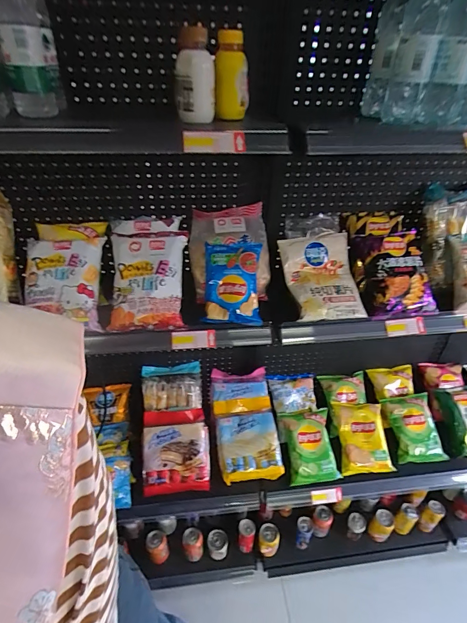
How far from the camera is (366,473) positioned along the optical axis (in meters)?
1.095

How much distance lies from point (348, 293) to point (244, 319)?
0.831 feet

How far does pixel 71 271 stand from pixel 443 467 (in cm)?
120.8

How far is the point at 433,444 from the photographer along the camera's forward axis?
3.740 ft

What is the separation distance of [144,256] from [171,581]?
105.9 centimetres

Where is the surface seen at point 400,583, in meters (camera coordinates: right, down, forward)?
(0.549, 0.893, 1.169)

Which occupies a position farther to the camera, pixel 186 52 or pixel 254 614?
pixel 254 614

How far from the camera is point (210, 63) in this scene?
0.527 m

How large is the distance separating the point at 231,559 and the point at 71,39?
4.778 feet

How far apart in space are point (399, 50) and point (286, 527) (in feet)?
4.548

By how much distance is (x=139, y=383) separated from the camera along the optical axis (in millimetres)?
1130

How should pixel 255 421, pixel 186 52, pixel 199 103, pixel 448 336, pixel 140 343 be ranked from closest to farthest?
pixel 186 52
pixel 199 103
pixel 140 343
pixel 255 421
pixel 448 336

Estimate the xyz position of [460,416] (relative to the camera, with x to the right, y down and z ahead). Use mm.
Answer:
(747, 345, 1169)

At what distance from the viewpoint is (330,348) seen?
3.887 ft

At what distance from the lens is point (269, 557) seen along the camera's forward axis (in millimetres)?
1190

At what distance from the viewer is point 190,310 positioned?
94.8 centimetres

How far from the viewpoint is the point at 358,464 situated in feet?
3.629

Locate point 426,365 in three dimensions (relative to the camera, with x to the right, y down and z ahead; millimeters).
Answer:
(693, 195, 1278)

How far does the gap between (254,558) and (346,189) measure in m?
1.186

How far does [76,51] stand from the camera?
0.647 m

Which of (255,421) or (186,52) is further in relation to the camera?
(255,421)

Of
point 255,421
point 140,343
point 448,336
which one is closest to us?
point 140,343

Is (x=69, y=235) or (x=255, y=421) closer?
(x=69, y=235)
